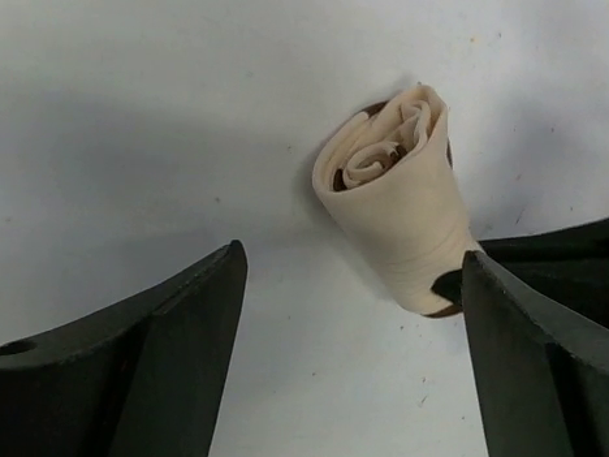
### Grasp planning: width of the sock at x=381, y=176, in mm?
50 millimeters

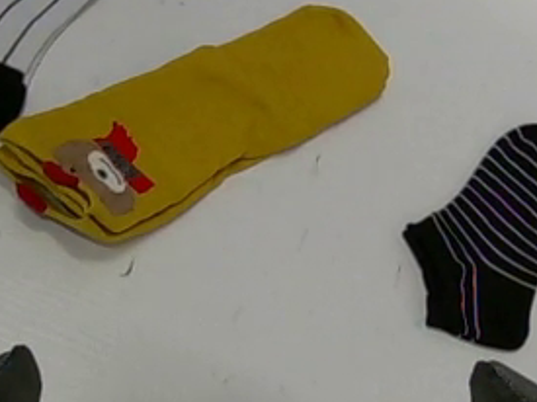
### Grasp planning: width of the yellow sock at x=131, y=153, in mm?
82 millimeters

